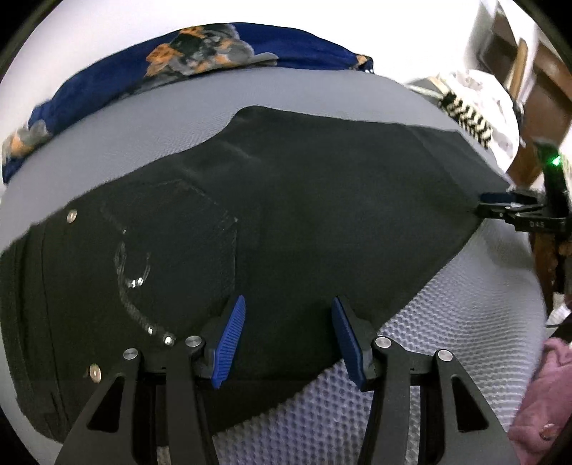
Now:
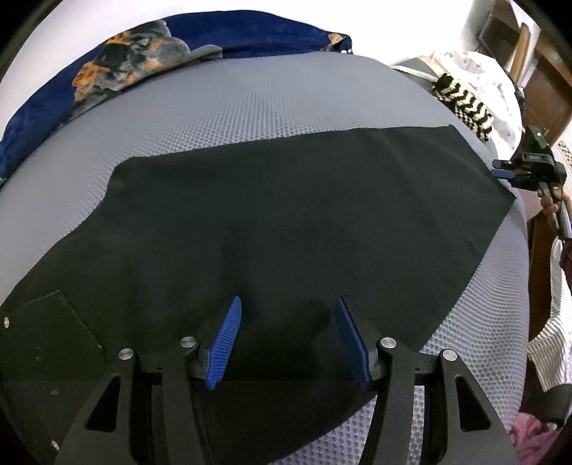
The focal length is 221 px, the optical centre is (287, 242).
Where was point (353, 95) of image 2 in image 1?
[384, 104]
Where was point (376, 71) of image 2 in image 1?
[395, 87]
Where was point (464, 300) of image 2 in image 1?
[480, 236]
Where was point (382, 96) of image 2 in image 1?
[404, 107]
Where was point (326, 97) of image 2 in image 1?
[366, 103]
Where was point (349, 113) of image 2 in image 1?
[384, 115]
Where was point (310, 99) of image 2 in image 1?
[356, 103]
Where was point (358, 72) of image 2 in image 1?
[382, 88]
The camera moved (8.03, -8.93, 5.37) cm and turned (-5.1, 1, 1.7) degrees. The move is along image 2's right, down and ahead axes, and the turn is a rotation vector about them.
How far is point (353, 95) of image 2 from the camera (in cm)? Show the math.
Match in image 1: (384, 104)
Lens distortion: too large to triangulate
Depth by eye ≈ 28.4 cm
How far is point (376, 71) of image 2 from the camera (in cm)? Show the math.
Match in image 1: (395, 87)
Lens distortion: too large to triangulate
Depth by eye ≈ 38.5 cm
